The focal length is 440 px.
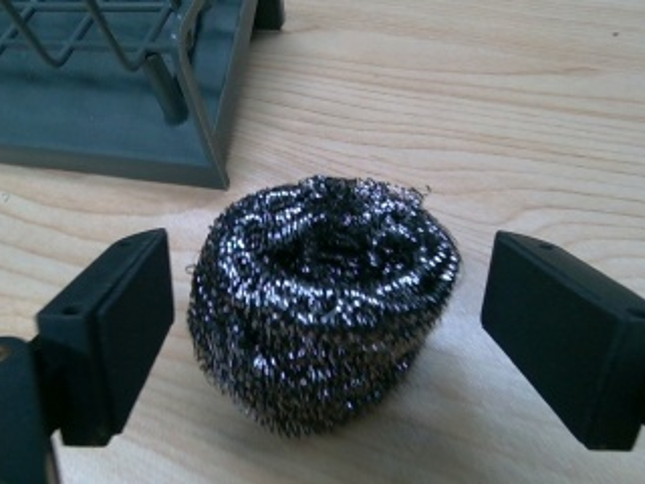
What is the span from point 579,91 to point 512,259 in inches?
4.65

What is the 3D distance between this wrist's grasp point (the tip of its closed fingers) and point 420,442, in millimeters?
52

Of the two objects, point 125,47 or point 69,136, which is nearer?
point 125,47

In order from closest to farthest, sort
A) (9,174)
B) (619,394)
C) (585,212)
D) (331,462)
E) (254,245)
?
(619,394) → (254,245) → (331,462) → (585,212) → (9,174)

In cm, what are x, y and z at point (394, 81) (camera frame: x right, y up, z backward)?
(2.8, 6.5, -17.9)

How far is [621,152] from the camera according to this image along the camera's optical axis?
6.10 inches

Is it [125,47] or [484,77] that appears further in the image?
[484,77]

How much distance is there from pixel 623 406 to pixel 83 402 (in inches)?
3.14

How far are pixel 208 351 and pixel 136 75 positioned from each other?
0.389 feet

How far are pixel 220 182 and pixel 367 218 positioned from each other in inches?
2.99

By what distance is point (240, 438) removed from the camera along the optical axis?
118mm

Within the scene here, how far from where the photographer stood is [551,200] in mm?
148

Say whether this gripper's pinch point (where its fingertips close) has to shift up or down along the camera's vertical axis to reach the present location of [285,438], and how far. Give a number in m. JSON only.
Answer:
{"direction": "down", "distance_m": 0.047}

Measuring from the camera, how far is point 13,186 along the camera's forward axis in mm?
167

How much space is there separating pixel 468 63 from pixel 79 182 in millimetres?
162

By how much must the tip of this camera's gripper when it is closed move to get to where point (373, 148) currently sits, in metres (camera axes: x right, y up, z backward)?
(0.018, 0.041, -0.050)

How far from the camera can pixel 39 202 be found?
0.162m

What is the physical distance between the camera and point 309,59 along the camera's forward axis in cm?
18.9

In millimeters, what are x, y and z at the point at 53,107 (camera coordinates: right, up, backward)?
(-103, 52, -161)

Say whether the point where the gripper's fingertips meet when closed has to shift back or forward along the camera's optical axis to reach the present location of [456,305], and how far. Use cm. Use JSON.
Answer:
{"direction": "forward", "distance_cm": 2.0}

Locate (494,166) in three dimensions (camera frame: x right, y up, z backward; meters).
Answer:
(0.059, 0.026, -0.156)

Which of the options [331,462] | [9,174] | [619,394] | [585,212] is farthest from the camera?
[9,174]

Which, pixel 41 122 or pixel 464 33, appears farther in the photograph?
pixel 464 33

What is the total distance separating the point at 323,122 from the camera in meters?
0.171

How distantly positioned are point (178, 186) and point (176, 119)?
0.024m

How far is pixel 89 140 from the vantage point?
156 millimetres

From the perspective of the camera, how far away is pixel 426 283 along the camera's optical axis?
0.088 meters
